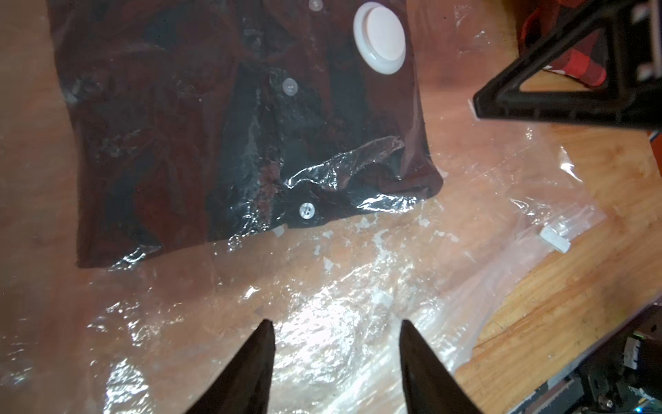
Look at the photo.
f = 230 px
### left shift needed to align gripper with the white round valve cap seen at 378,26?
[A] No [B] Yes
A

### What depth does the camera see the white round valve cap seen at 378,26 at?
[A] 60 mm [B] 36 mm [C] 165 mm [D] 99 mm
C

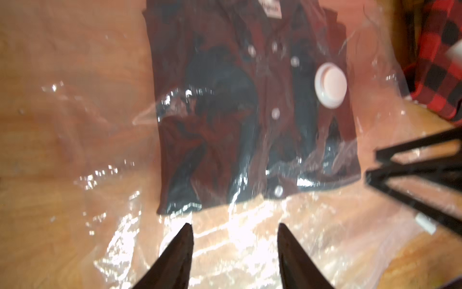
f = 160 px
### left shift needed to align gripper with the white round valve cap seen at 331,84?
[A] No [B] Yes
A

### What depth does the camera see the white round valve cap seen at 331,84 at?
[A] 194 mm [B] 95 mm
A

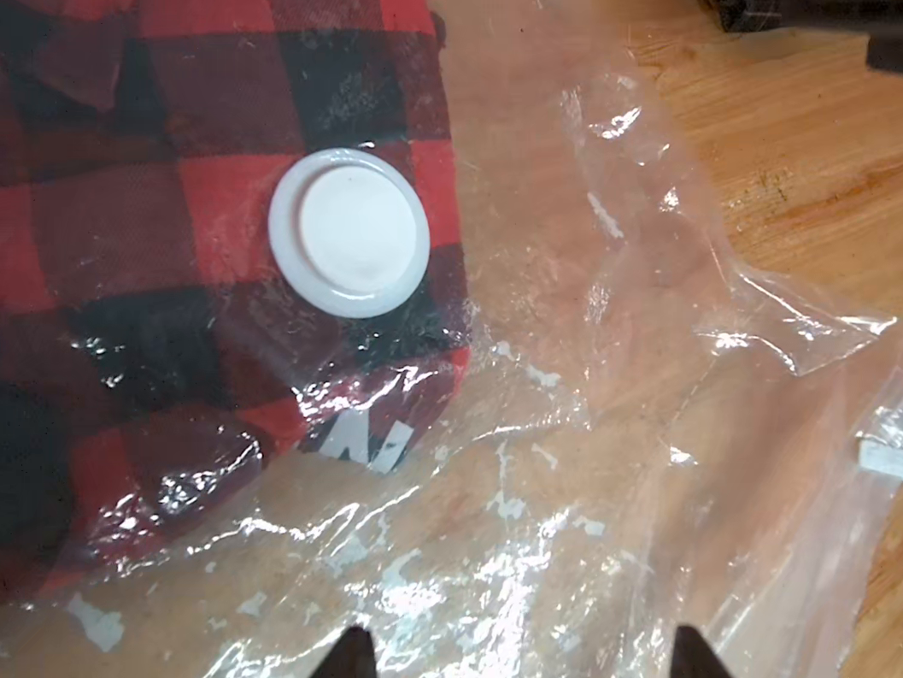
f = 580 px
### left shift needed to align gripper with the white valve cap seen at 346,209?
[A] Yes [B] No
A

### What depth does the camera see the white valve cap seen at 346,209 at?
[A] 96 mm [B] 178 mm
B

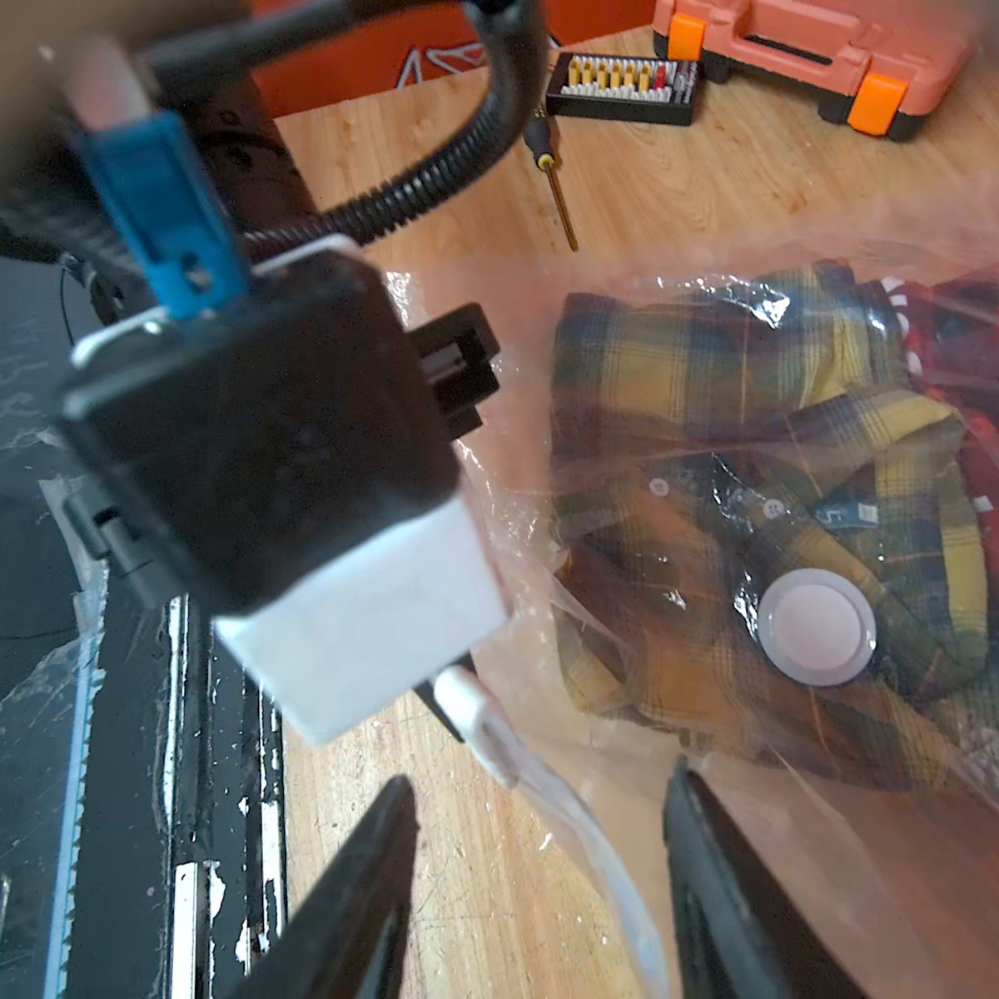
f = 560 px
### left shift needed to align gripper with the yellow-and-dark plaid shirt seen at 696,390?
[A] Yes [B] No
B

### What depth does the camera see the yellow-and-dark plaid shirt seen at 696,390 at?
[A] 406 mm [B] 1262 mm [C] 716 mm [D] 230 mm
A

